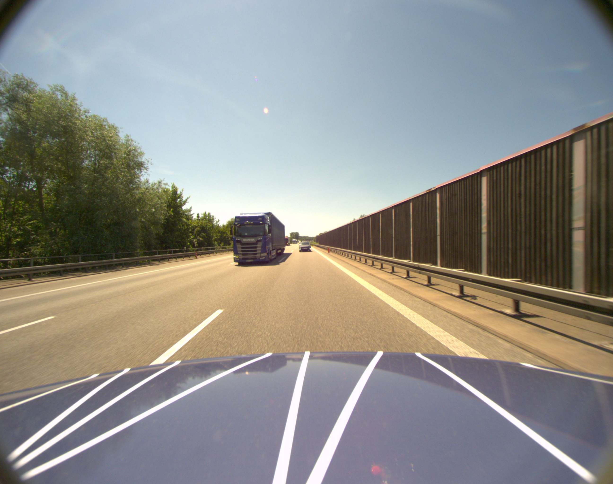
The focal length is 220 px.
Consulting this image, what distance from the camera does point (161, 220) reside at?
23296 millimetres

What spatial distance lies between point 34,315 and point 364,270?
11.4 m

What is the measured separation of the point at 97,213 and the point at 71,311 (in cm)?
1566

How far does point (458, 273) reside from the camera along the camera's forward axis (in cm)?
690

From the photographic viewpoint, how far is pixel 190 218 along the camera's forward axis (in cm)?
3107

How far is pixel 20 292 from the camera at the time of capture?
28.9 ft

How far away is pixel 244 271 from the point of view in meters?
12.6

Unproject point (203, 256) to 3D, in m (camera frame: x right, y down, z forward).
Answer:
(-13.35, 1.57, 27.59)

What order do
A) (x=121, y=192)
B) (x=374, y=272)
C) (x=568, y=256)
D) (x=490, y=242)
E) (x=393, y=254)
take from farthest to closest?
(x=121, y=192)
(x=393, y=254)
(x=374, y=272)
(x=490, y=242)
(x=568, y=256)

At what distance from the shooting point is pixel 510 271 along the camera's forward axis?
16.7 feet

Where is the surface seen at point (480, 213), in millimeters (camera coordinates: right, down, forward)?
(4761, -842, 5919)

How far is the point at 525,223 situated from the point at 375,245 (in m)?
10.1

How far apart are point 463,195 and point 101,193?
22.9 metres

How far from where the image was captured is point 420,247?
9.01m

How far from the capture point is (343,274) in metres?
10.6

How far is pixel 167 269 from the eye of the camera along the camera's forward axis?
15222 millimetres

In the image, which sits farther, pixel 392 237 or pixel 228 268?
pixel 228 268

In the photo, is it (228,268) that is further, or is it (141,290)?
(228,268)

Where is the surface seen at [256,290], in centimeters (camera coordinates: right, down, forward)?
(-179, 159, 746)

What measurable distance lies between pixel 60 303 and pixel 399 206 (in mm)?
13705

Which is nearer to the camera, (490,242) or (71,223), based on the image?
(490,242)

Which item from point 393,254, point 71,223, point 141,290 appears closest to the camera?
point 141,290

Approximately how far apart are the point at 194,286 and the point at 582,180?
10866 millimetres
